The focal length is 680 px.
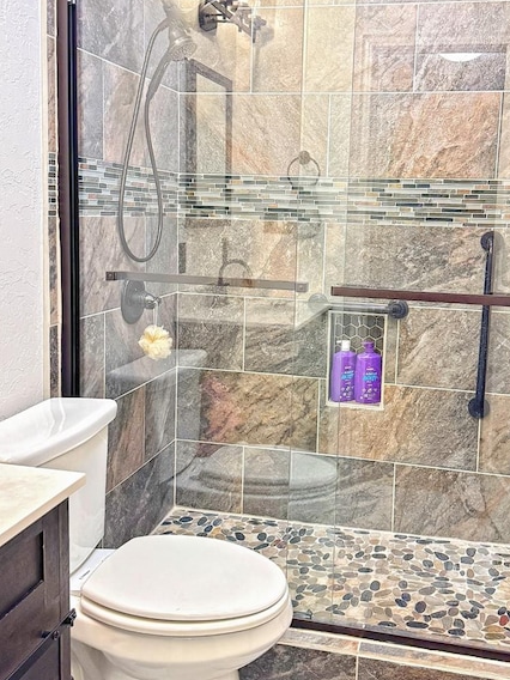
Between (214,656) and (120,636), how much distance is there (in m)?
0.21

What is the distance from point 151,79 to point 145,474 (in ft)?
4.32

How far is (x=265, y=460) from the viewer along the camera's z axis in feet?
8.27

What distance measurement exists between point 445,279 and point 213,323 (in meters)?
0.87

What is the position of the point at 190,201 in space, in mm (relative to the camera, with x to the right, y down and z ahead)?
(-216, -472, 2320)

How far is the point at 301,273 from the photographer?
7.46 feet

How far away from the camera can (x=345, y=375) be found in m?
2.47

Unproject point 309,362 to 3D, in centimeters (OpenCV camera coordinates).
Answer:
(19, 8, 240)

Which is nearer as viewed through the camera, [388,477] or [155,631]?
[155,631]

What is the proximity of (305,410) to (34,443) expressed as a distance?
1.13 metres

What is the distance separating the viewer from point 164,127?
2215 mm

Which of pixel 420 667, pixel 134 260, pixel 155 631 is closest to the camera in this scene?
pixel 155 631

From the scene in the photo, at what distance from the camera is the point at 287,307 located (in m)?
2.30

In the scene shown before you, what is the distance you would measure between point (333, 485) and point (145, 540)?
32.6 inches

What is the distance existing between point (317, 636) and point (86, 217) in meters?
1.36

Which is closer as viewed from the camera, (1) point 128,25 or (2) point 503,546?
(1) point 128,25

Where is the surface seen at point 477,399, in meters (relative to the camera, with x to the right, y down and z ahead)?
(0.83, 0.22, 2.51)

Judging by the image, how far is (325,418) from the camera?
2.46m

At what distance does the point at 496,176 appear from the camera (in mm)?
2373

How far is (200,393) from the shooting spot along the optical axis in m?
2.54

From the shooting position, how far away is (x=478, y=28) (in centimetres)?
228

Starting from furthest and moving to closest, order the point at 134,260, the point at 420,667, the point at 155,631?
1. the point at 134,260
2. the point at 420,667
3. the point at 155,631

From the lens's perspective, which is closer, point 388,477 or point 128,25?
point 128,25
